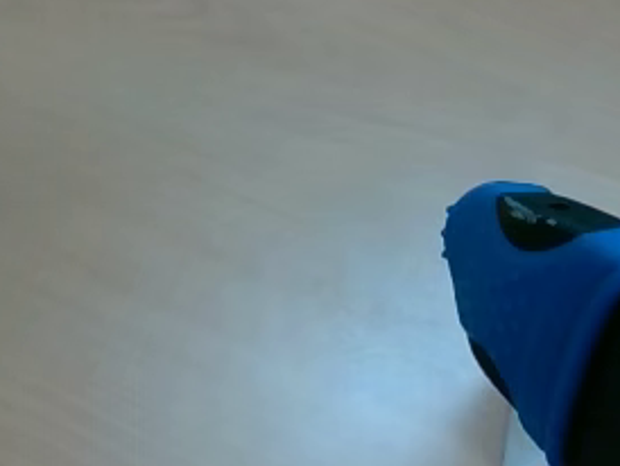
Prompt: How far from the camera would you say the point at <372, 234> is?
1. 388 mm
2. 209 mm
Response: 1

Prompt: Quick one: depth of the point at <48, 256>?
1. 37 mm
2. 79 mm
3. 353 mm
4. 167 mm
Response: 3

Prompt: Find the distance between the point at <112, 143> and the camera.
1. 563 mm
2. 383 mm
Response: 2

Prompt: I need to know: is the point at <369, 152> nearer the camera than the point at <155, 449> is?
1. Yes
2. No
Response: 2

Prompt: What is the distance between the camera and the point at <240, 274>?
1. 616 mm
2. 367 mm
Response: 2

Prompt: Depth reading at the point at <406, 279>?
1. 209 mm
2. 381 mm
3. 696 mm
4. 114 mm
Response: 2

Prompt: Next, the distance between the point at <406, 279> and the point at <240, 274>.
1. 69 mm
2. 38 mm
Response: 1

